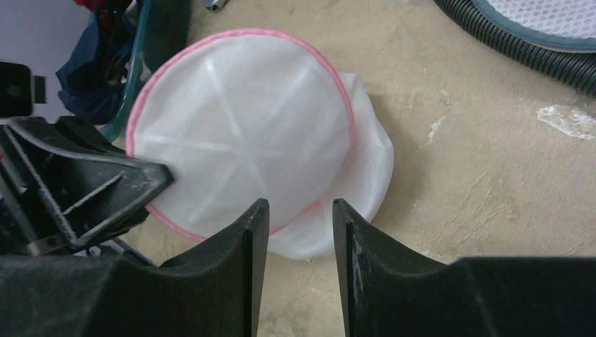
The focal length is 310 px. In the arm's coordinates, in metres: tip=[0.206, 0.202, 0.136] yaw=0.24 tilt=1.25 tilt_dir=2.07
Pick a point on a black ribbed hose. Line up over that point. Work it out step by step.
Black ribbed hose: at (568, 67)
Going straight down, the gripper lands at: (399, 224)
Gap right in the image ≈ 0.120 m
Gap up in the image ≈ 0.082 m
Image right, in the arm's axes = (cos(yaw), sin(yaw)) = (cos(0.24), sin(0.24)) = (0.971, 0.238)
Image up, in the arm's axes = (-sin(yaw), cos(yaw)) = (-0.238, 0.971)
Move = gap right × image right + gap up × image up = 0.120 × (0.971, 0.238) + 0.082 × (-0.238, 0.971) = (0.097, 0.108) m
Goal = tip + move = (0.206, 0.202) + (0.097, 0.108) = (0.303, 0.310) m
Length of the move = √(0.097² + 0.108²) = 0.145 m
Lined up to begin with (within 0.02 m)? 0.145 ≥ 0.02, so no
